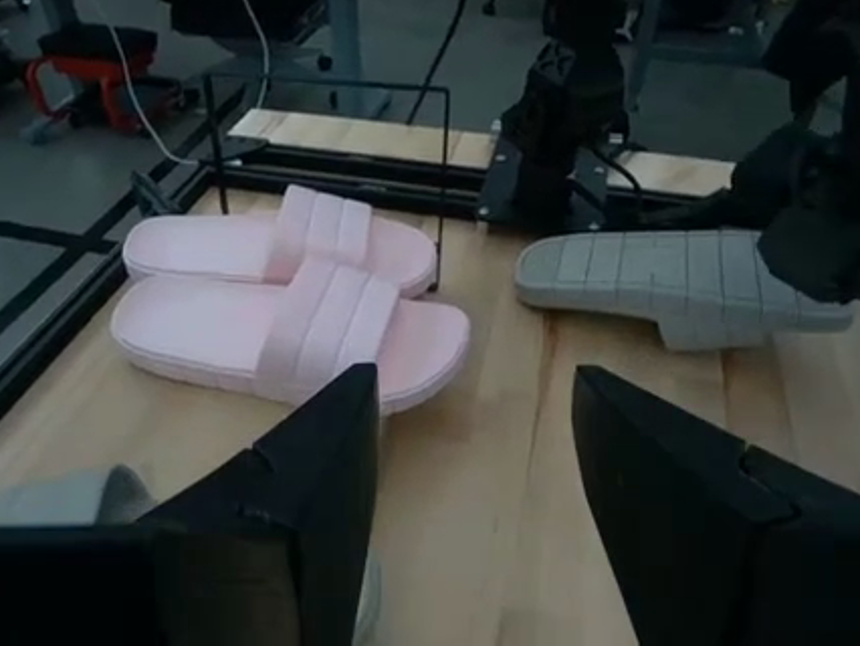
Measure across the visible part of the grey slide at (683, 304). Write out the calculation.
True size ≈ 9.5 cm
Edge pixels: (682, 233), (684, 350)
Apparent size = √((684 - 682)² + (350 - 233)²) = 117 px
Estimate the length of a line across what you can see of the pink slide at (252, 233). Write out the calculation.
True size ≈ 24.8 cm
Edge pixels: (135, 226), (433, 246)
Apparent size = √((433 - 135)² + (246 - 226)²) = 299 px
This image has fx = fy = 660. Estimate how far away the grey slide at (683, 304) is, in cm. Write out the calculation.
Depth = focal length × true size / apparent size = 660 × 9.5 / 117 = 53.6 cm
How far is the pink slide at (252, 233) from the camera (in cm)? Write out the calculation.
Depth = focal length × true size / apparent size = 660 × 24.8 / 299 = 54.7 cm
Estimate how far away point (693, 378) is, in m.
0.51
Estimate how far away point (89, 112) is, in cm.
270.9
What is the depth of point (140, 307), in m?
0.47
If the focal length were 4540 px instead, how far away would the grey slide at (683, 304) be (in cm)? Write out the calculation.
Depth = focal length × true size / apparent size = 4540 × 9.5 / 117 = 368.6 cm
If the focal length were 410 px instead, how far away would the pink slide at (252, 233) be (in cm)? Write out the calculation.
Depth = focal length × true size / apparent size = 410 × 24.8 / 299 = 34.0 cm
